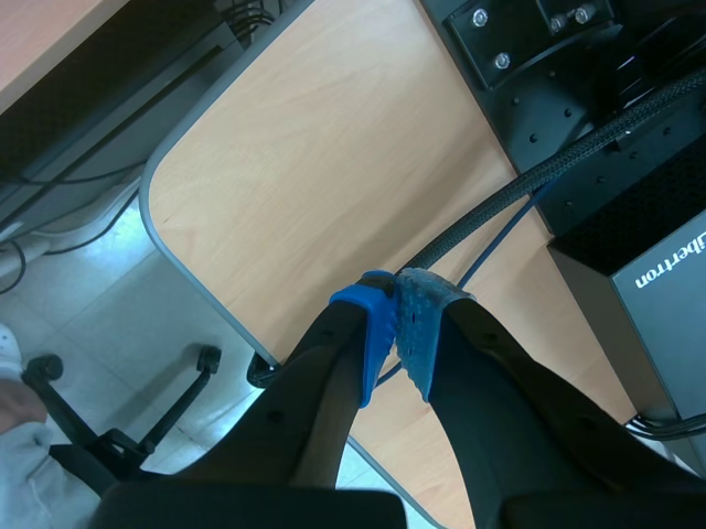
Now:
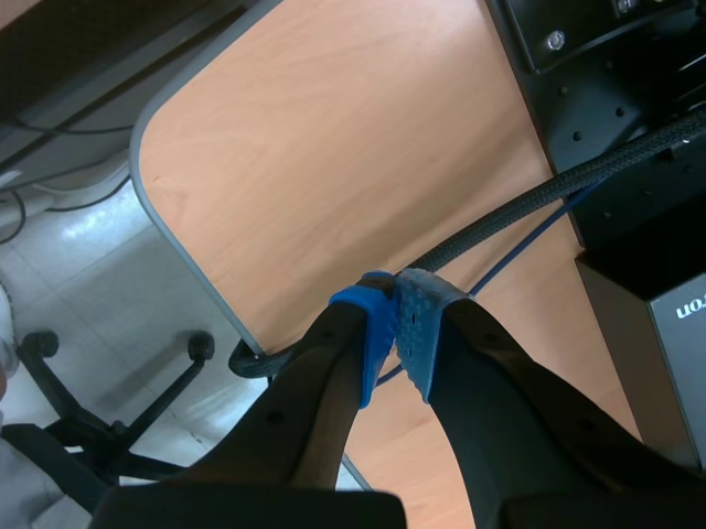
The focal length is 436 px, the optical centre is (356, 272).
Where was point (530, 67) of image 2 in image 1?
[483, 85]
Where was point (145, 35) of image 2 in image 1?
[131, 86]
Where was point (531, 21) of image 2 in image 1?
[478, 47]
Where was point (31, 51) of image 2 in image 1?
[31, 114]
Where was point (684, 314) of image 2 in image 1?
[642, 284]
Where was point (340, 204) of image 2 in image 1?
[332, 223]
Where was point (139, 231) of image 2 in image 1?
[136, 264]
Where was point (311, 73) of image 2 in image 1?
[293, 112]
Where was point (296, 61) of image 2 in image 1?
[278, 103]
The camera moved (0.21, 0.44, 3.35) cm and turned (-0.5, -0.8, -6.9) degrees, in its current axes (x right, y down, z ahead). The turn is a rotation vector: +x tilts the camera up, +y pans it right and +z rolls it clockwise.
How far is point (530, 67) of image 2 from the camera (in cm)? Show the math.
Same point in image 1: (483, 85)
Lens distortion: small
With the camera's turn undone = (483, 85) rotated by (0.5, 0.8, 6.9) degrees = (512, 97)
Parallax in y = 97 - 67 = 30 px
Pixels from centre = 97 - 272 = -175 px
Depth = (focal length * move down - pixels from centre * move ahead) / parallax = (436 * 0.44 - (-175) * 3.35) / 30 = (191.84 - (-586.25)) / 30 = 778.09 / 30 = 25.9 cm
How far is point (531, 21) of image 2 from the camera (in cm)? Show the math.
Same point in image 1: (478, 47)
Lens distortion: small
With the camera's turn undone = (478, 47) rotated by (0.5, 0.8, 6.9) degrees = (512, 58)
Parallax in y = 58 - 21 = 37 px
Pixels from centre = 58 - 272 = -214 px
Depth = (focal length * move down - pixels from centre * move ahead) / parallax = (436 * 0.44 - (-214) * 3.35) / 37 = (191.84 - (-716.9)) / 37 = 908.74 / 37 = 24.6 cm
